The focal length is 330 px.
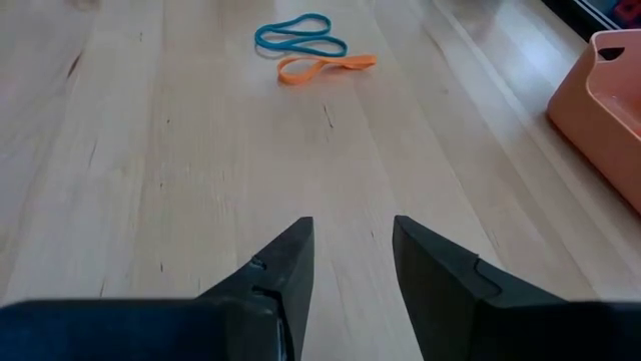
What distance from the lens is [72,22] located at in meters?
0.25

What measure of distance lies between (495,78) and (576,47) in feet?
0.48

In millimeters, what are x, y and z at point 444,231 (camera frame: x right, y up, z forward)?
(73, -30, 193)

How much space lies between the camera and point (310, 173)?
20.4 centimetres

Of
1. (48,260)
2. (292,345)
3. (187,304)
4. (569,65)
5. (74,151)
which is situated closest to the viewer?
(187,304)

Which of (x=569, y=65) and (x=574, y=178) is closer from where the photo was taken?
(x=574, y=178)

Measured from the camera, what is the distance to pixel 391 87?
266 mm

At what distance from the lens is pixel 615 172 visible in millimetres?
217

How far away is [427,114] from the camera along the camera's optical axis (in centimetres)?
25.4

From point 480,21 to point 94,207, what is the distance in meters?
0.40

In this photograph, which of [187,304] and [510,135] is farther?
[510,135]

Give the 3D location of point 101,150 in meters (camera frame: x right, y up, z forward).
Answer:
(-0.128, 0.017, 0.189)

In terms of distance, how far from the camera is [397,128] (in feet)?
0.79

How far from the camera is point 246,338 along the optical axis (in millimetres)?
43

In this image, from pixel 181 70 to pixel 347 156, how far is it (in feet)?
0.45

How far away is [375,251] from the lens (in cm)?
17.9

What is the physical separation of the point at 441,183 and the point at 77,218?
0.21 metres
